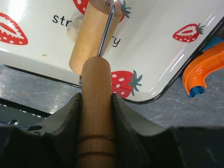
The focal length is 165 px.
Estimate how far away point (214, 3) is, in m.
0.233
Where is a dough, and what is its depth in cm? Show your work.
Location: (74, 29)
Edges: (69, 38), (76, 18)
Span in pixels = √((76 - 69)² + (38 - 18)²) = 21 px
Physical span ≈ 3.1 cm
Depth = focal length × physical span / span in pixels = 165 × 3.1 / 21 = 24.4 cm
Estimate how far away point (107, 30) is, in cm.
17.3
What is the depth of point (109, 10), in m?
0.174
